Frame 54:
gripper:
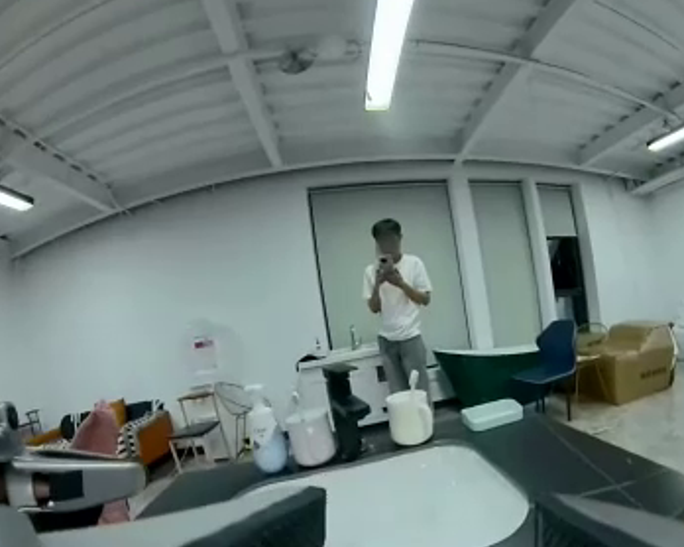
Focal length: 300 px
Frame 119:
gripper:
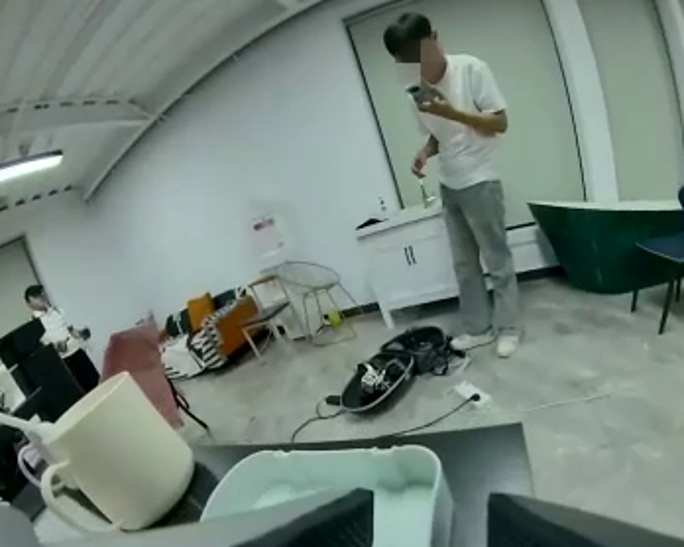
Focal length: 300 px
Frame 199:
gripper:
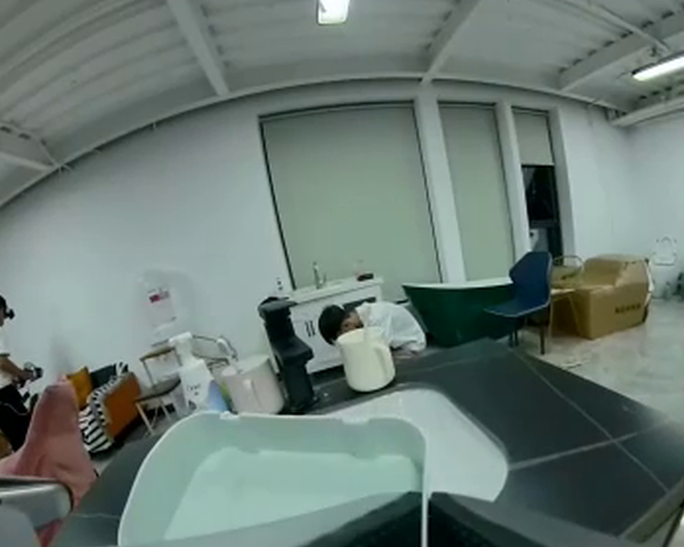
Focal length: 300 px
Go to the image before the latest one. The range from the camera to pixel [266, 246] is 2.87 metres.
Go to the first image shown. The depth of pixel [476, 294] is 2.99 metres.
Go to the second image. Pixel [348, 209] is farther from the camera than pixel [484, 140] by 1.44 metres.
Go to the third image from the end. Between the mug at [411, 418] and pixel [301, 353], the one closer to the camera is the mug at [411, 418].
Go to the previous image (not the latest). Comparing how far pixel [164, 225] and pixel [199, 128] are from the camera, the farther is pixel [164, 225].
